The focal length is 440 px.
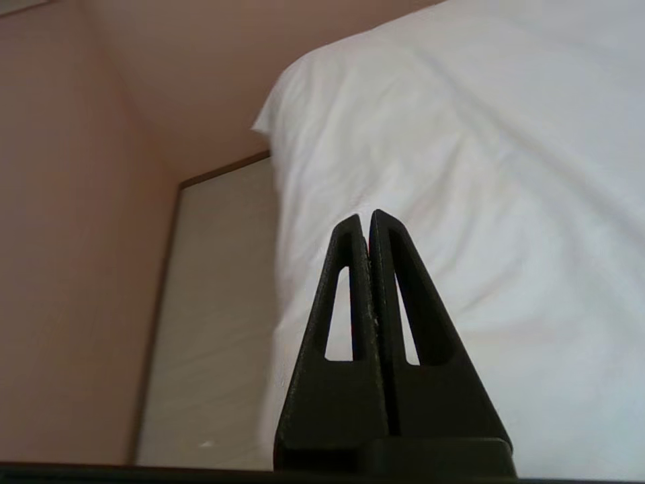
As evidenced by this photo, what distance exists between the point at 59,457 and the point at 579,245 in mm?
1061

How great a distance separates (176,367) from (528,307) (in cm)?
111.0

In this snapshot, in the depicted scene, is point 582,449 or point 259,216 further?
point 259,216

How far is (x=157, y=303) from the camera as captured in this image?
4.821 feet

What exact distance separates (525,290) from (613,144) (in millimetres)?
331

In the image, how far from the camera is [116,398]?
1.146 metres

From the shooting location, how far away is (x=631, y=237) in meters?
0.471

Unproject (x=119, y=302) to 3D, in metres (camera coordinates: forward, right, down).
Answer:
(1.277, -0.591, 0.178)

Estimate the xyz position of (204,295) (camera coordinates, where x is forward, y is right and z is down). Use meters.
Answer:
(1.449, -0.387, 0.177)

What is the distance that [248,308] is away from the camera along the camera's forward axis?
4.426 feet

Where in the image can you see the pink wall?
[31, 235]

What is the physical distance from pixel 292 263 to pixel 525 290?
1.200 ft

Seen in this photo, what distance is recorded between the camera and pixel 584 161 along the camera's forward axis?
0.607 meters

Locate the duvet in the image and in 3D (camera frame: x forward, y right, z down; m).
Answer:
(502, 202), at (0.589, 0.245, -0.053)

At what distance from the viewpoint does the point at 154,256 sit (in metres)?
1.547

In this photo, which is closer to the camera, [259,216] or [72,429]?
[72,429]

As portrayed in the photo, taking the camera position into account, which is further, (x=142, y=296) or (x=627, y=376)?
(x=142, y=296)

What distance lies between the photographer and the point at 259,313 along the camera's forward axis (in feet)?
4.336

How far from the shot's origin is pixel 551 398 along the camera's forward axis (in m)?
0.348
